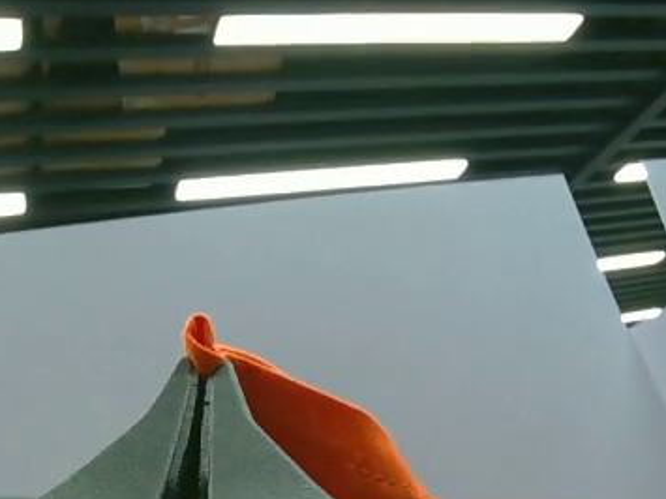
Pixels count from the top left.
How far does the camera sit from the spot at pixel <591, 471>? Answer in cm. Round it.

106 centimeters

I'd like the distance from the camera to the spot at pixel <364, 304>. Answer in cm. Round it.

106 centimeters

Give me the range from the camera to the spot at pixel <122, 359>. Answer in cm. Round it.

91 centimeters

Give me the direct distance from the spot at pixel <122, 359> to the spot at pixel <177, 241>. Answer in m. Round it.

0.19 meters

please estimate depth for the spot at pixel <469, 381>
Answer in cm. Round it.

106 centimeters

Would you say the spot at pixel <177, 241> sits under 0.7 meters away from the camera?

no

